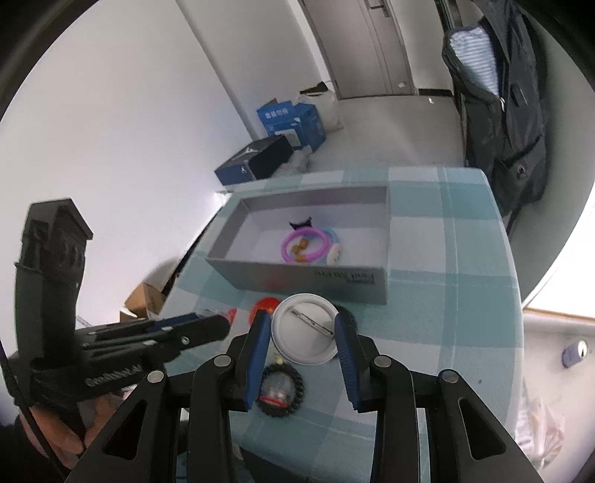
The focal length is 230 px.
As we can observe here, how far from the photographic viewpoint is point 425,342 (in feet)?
0.540

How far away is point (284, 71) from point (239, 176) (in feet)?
3.761

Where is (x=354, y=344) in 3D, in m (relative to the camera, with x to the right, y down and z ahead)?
(0.021, 0.036, 0.088)

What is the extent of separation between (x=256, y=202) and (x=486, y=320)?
0.283m

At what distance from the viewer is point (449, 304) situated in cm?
17.4

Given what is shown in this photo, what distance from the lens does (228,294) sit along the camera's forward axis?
275mm

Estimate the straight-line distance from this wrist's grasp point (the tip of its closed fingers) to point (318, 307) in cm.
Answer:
1.1

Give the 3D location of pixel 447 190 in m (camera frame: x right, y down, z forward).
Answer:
(0.189, -0.088, 0.248)

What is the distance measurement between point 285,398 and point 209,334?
0.088m

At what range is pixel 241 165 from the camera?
0.963 meters

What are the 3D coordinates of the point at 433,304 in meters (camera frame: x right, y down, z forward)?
(0.117, 0.043, 0.181)

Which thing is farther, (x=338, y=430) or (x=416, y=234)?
(x=416, y=234)

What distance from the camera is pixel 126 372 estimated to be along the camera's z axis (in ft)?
0.244

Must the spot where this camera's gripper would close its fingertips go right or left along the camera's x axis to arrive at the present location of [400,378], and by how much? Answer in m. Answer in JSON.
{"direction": "right", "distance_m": 0.032}

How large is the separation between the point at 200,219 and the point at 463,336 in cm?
115.4

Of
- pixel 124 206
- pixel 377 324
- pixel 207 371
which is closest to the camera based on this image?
pixel 207 371

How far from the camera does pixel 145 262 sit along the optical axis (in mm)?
844

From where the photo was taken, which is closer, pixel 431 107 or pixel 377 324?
pixel 377 324

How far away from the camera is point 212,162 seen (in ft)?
3.471

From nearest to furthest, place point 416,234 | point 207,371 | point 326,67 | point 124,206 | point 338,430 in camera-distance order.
point 207,371
point 338,430
point 416,234
point 124,206
point 326,67

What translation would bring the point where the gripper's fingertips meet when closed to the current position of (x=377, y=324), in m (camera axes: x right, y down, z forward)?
(0.065, 0.024, 0.063)

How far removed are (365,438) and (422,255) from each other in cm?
18.1

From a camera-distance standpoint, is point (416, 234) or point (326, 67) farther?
point (326, 67)

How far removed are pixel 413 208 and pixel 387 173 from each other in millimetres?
86

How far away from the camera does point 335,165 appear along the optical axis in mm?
1179

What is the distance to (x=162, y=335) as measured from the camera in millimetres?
112

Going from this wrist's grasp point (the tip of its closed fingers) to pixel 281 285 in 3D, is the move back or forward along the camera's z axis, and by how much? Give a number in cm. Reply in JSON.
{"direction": "forward", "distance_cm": 9.8}
